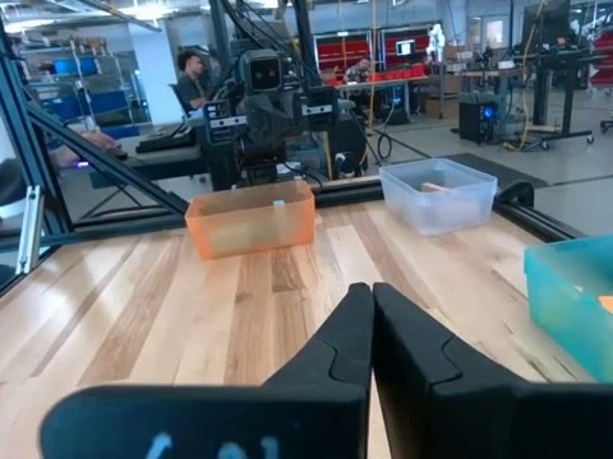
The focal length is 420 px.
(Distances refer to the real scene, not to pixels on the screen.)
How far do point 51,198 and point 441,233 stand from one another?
629 millimetres

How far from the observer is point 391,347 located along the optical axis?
77 millimetres

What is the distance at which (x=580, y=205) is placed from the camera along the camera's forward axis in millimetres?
2600

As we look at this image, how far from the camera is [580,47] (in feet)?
12.333

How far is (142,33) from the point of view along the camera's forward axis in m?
3.587

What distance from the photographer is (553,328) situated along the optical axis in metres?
0.337

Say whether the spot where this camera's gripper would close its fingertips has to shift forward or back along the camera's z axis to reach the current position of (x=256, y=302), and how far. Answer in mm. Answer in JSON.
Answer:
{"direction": "forward", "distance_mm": 363}

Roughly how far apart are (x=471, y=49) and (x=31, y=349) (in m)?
4.492

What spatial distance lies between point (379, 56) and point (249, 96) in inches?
152.38

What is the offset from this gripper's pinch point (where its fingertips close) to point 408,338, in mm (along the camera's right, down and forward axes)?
(1, 0, -36)

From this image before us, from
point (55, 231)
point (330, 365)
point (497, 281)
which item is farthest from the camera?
point (55, 231)

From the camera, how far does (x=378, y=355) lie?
86mm

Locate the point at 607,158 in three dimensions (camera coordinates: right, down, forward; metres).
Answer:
(2.490, -0.587, 3.270)

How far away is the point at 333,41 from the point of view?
390.0cm

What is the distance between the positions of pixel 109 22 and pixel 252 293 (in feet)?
12.849

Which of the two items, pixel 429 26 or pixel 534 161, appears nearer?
pixel 534 161

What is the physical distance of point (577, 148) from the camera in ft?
11.960

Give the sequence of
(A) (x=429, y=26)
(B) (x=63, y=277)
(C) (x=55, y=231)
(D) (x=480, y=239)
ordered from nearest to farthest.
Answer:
1. (D) (x=480, y=239)
2. (B) (x=63, y=277)
3. (C) (x=55, y=231)
4. (A) (x=429, y=26)

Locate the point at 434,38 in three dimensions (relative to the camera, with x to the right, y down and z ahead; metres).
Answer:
(1.262, -1.872, 3.995)

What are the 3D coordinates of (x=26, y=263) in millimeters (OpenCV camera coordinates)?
(-424, 52, 649)

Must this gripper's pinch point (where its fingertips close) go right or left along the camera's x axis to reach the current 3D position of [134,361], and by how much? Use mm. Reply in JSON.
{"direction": "left", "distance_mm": 179}

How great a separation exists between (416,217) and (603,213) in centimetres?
250.8

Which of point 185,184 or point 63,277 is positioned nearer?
point 63,277

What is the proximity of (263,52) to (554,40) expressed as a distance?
431.4cm

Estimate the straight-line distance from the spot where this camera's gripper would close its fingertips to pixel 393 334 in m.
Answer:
0.032

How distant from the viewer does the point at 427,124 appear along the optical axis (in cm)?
451.1

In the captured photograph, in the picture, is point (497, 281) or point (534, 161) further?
point (534, 161)
